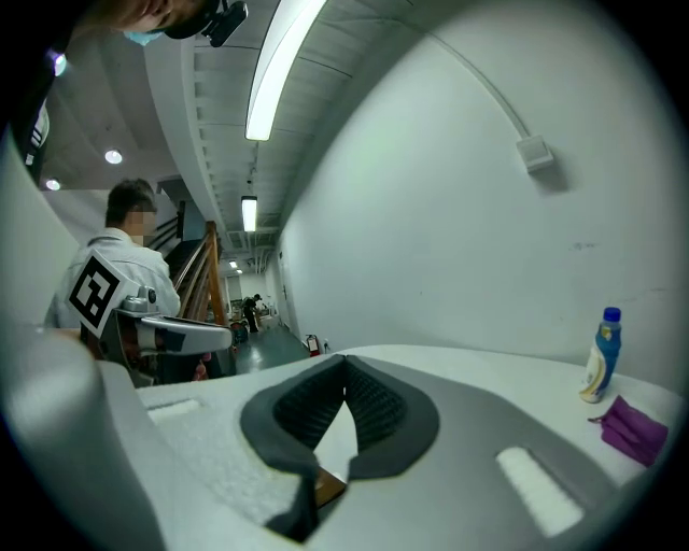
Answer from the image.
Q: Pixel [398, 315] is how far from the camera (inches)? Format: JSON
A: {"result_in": 31.6}
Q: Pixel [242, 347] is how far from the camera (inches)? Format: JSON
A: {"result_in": 127.1}
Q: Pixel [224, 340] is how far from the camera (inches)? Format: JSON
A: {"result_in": 6.3}
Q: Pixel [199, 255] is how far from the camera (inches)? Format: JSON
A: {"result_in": 72.8}
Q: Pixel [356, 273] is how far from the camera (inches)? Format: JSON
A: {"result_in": 42.7}
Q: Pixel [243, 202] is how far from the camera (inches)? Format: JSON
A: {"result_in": 75.8}
